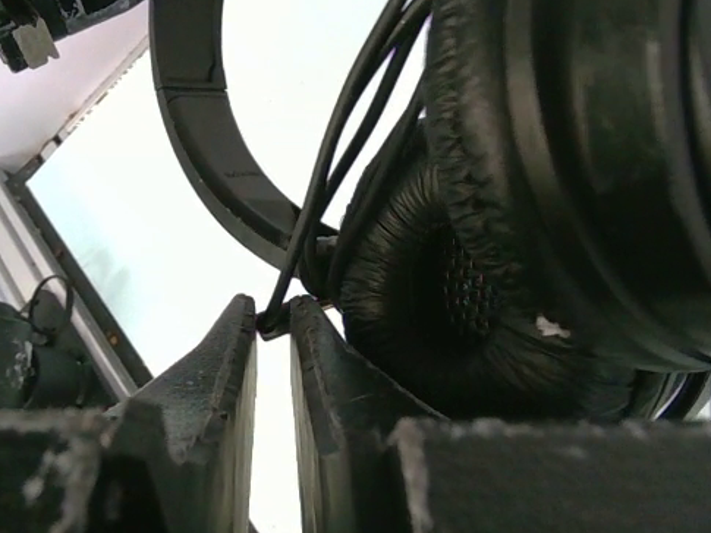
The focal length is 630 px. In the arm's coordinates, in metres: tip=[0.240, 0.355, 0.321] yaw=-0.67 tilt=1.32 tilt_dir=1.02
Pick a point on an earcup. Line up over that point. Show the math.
Earcup: at (427, 306)
Where the gripper would land: (271, 309)
Gap right in the picture ≈ 0.041 m
Gap up in the picture ≈ -0.010 m
Picture right, in the arm's axes = (cos(yaw), sin(yaw)) = (cos(-0.67), sin(-0.67)) = (0.784, -0.621)
Picture up, in the arm's axes = (-sin(yaw), cos(yaw)) = (0.621, 0.784)
Move = gap right × picture right + gap up × picture up = 0.041 × (0.784, -0.621) + (-0.010) × (0.621, 0.784) = (0.026, -0.033) m
New position = tip + move = (0.240, 0.355) + (0.026, -0.033) = (0.266, 0.322) m
Length of the move = √(0.026² + (-0.033)²) = 0.042 m
Lined up to begin with (within 0.02 m)? 0.042 ≥ 0.02, so no
